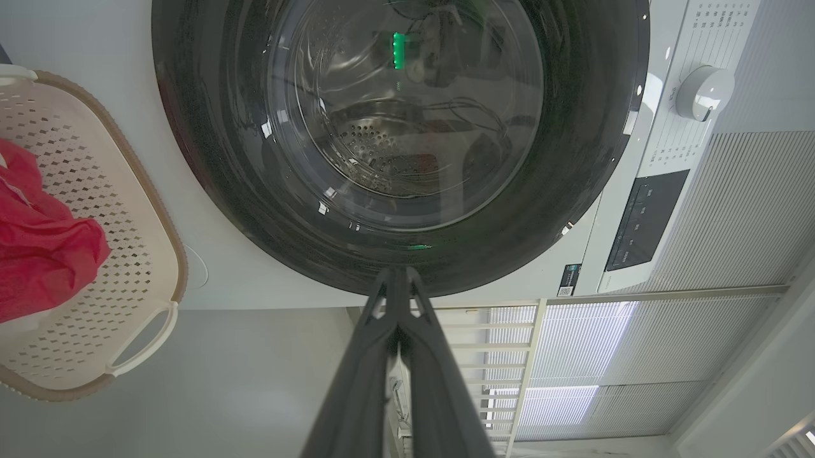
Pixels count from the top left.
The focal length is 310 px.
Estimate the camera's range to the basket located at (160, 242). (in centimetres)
42.1 centimetres.
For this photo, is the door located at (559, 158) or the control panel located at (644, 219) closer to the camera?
The door.
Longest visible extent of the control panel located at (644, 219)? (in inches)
5.8 inches.
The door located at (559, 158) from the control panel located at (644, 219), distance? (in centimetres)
19.0 centimetres.
